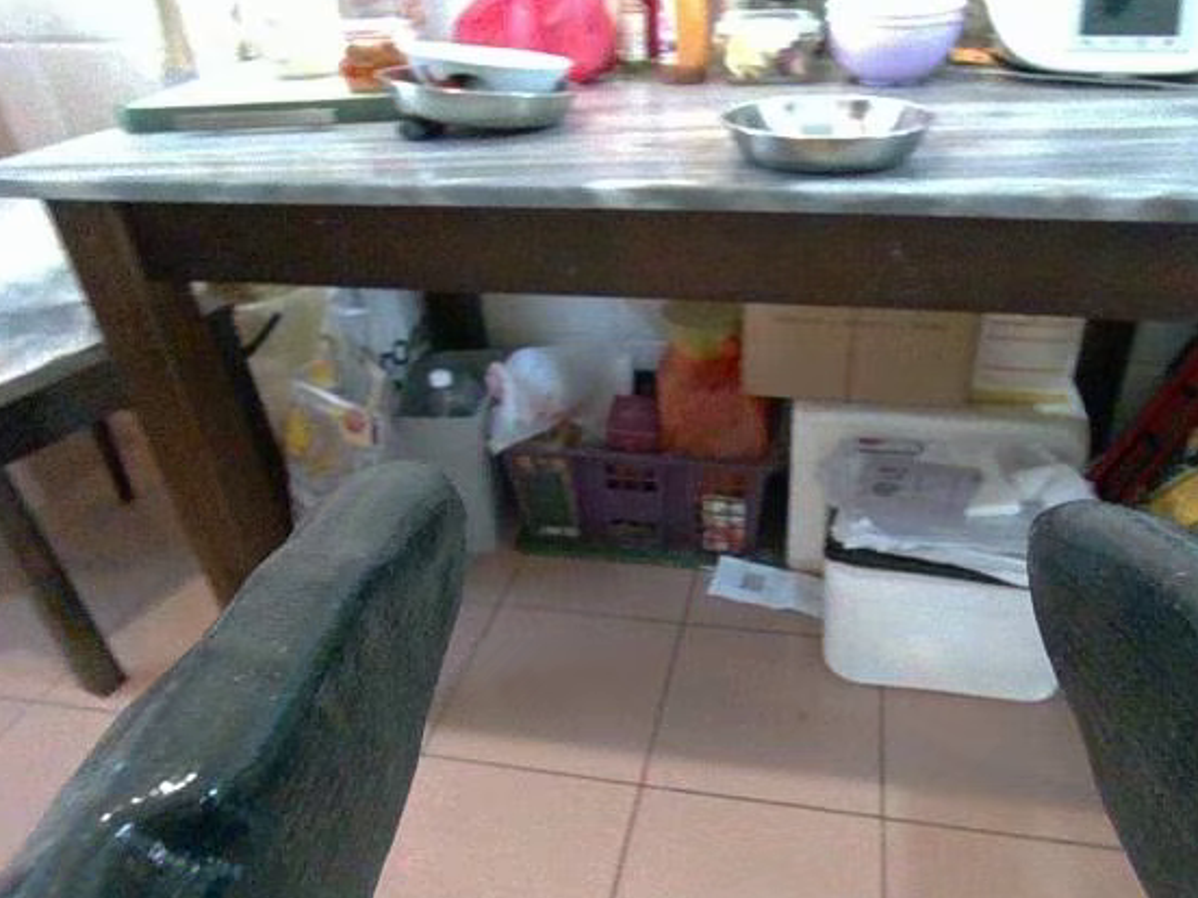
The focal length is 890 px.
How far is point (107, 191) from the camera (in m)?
0.69
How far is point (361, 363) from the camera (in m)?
1.27
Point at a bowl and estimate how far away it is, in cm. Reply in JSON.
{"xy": [448, 63], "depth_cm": 74.0}
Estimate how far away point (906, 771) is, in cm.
104.1
